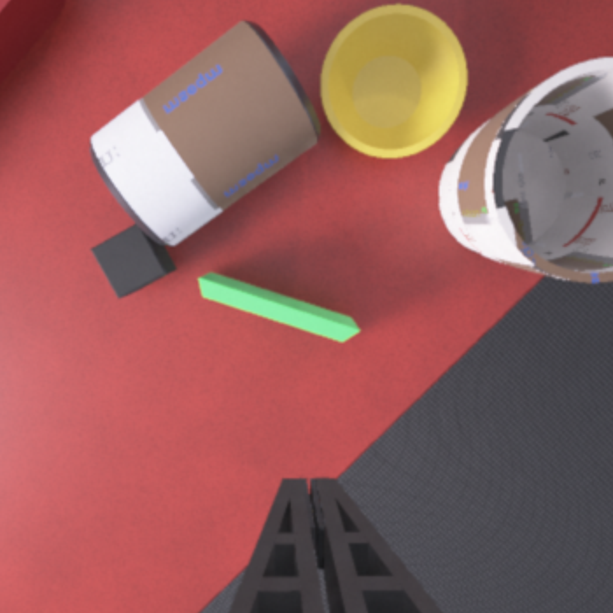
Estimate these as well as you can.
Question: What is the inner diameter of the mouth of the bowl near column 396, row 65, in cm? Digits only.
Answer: 7.3

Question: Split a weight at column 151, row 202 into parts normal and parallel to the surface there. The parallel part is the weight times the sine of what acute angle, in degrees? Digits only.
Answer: 26

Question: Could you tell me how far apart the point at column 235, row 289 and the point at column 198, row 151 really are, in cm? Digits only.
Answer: 7.9

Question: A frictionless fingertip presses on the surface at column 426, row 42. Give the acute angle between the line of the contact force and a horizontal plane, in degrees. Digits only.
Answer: 36

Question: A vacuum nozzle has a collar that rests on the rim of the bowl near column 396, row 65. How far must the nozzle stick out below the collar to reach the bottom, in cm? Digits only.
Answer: 2.2

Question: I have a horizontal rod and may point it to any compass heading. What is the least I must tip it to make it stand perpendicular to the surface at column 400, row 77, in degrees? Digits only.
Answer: 90

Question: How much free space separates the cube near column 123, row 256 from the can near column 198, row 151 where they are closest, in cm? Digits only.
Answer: 0.5

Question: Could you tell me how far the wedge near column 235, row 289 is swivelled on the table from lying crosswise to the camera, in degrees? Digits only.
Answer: 19

